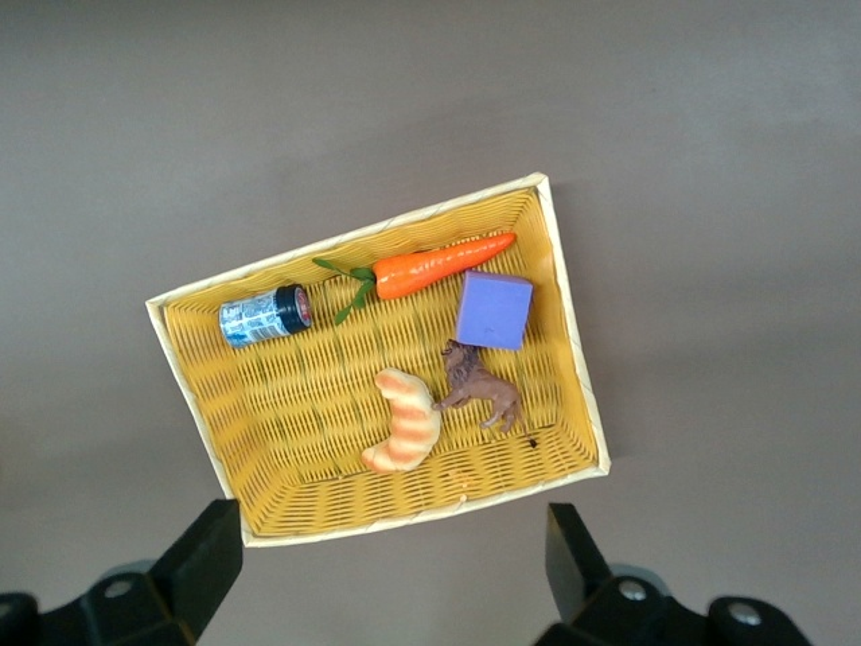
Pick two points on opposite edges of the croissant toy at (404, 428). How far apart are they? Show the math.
True span ≈ 10.4 cm
Edge pixels: (396, 472), (414, 375)
Span in pixels = √((414 − 396)² + (472 − 375)²) = 99 px
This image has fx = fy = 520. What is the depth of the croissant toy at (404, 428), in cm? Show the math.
Distance from the camera = focal length × true span ÷ span in pixels = 520 × 10.4 ÷ 99 = 54.6 cm
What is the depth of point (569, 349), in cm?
48.0
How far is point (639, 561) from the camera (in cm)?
58.4
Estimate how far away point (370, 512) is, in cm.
54.4
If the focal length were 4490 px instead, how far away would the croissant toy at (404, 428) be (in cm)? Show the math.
Distance from the camera = focal length × true span ÷ span in pixels = 4490 × 10.4 ÷ 99 = 471.7 cm
